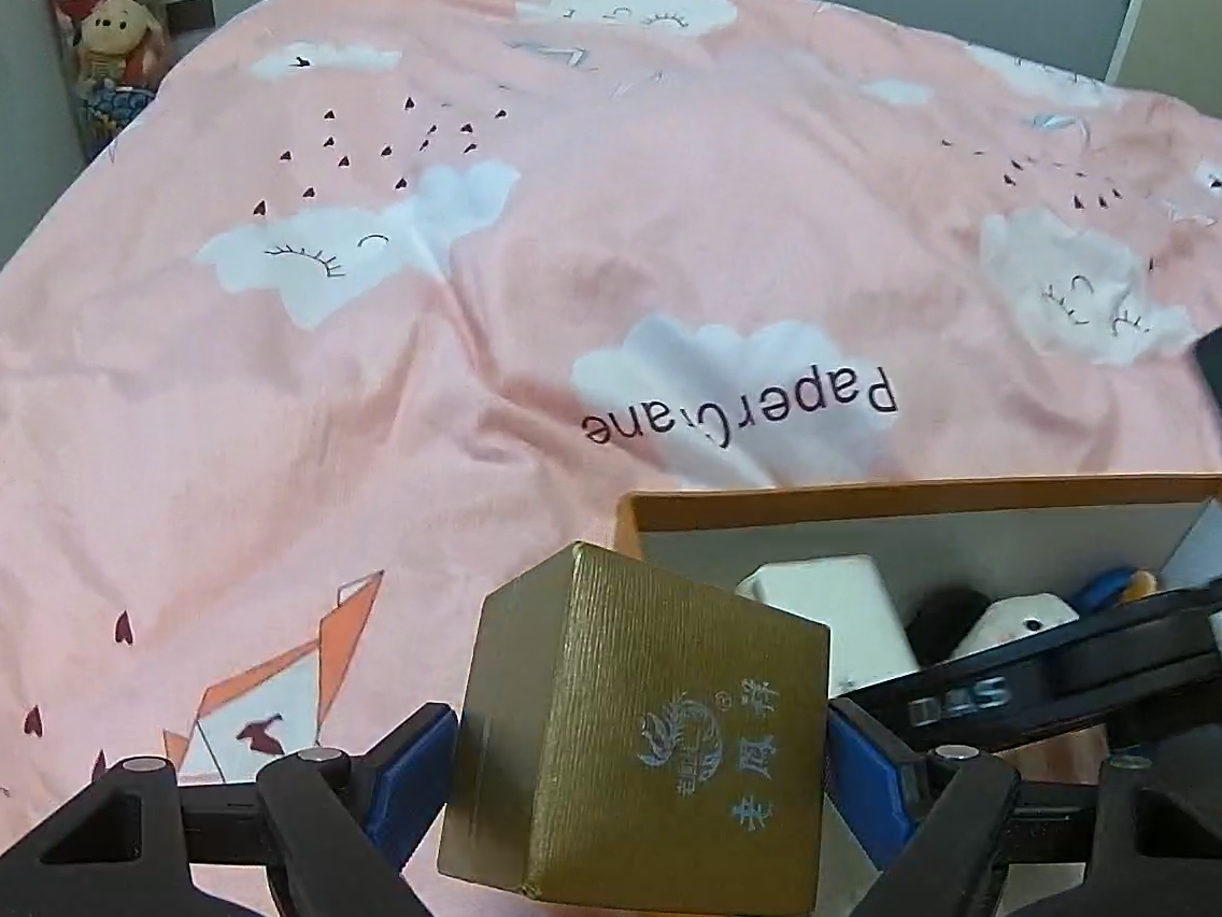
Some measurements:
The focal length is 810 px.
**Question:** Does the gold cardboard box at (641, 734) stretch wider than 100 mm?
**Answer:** No.

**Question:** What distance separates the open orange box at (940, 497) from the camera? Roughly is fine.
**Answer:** 273 mm.

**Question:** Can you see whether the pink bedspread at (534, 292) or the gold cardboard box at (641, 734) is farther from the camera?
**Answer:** The pink bedspread.

